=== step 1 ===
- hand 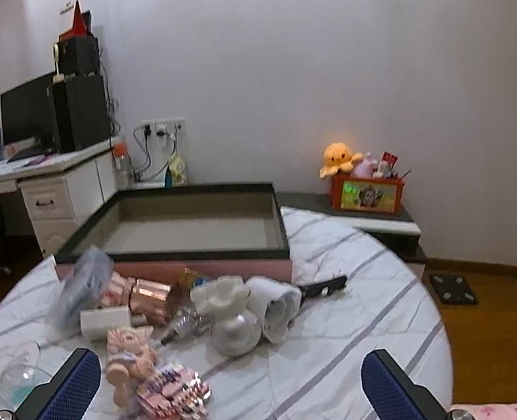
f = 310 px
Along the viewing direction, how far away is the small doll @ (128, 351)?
About 218 mm.

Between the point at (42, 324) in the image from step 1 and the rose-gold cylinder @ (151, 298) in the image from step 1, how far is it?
About 143 mm.

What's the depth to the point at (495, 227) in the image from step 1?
About 1497 mm.

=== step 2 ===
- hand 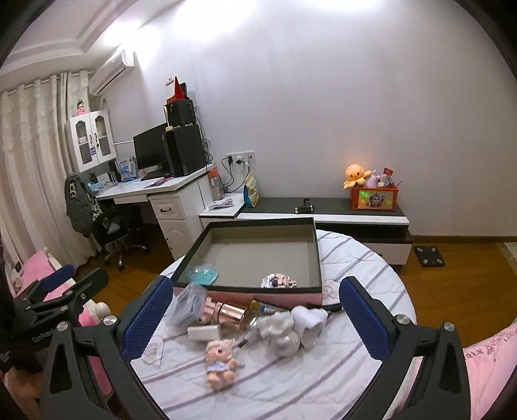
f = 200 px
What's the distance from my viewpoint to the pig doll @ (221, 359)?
About 222 mm.

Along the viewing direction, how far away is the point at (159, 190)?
About 1259 mm.

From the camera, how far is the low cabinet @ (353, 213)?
About 1176 mm.

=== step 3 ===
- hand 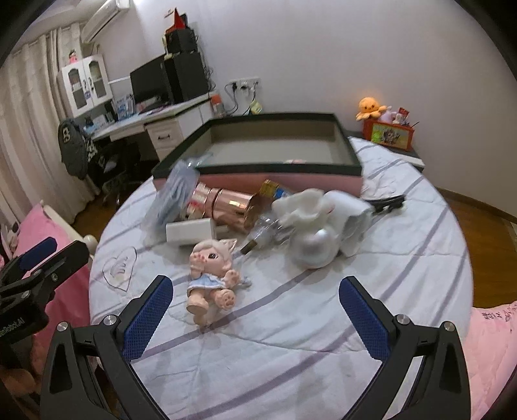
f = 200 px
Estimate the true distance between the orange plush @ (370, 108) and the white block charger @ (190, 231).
About 1245 mm.

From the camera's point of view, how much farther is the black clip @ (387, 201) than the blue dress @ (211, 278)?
About 51 mm.

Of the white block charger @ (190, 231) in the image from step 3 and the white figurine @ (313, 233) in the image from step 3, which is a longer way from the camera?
The white block charger.

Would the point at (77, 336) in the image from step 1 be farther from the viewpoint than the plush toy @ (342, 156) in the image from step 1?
No.

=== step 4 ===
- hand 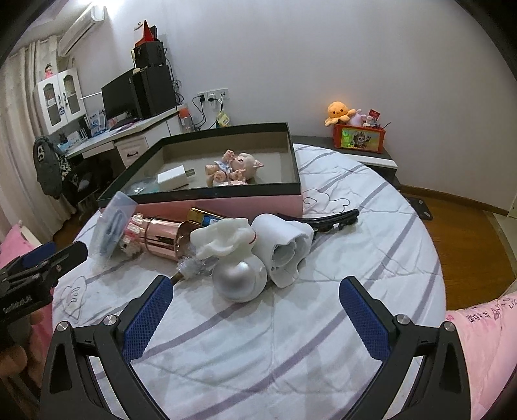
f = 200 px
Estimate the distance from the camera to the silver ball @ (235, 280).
About 147 mm.

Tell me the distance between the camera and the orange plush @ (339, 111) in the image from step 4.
About 979 mm.

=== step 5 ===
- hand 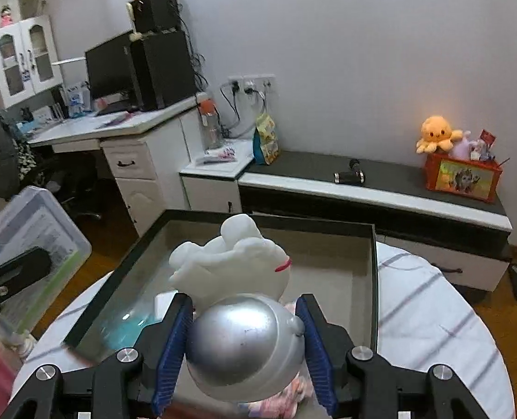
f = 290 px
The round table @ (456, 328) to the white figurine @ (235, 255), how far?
About 277 mm.

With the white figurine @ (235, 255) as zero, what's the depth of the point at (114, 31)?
About 1305 mm.

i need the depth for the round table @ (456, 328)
About 231 mm.

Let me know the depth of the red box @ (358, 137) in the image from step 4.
About 1012 mm.

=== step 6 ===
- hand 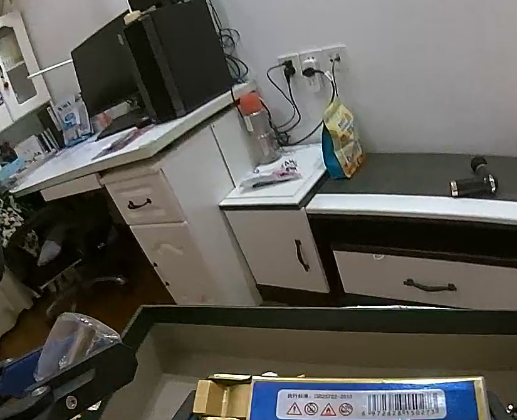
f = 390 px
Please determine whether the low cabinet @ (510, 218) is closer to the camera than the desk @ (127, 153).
Yes.

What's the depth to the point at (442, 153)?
About 1135 mm.

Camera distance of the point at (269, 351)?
About 251 mm.

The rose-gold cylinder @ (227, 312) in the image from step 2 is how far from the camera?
About 290 mm.

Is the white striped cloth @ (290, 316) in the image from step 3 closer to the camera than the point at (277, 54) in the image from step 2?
Yes.

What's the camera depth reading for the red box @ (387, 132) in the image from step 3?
About 920 mm.

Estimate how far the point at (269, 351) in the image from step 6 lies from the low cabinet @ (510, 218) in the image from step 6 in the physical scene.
About 766 mm.

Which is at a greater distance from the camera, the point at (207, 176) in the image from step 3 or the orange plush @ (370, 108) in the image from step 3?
The orange plush @ (370, 108) in the image from step 3.

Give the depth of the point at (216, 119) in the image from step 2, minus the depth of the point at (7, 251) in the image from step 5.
1331 mm.

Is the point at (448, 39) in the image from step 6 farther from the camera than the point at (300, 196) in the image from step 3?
Yes.

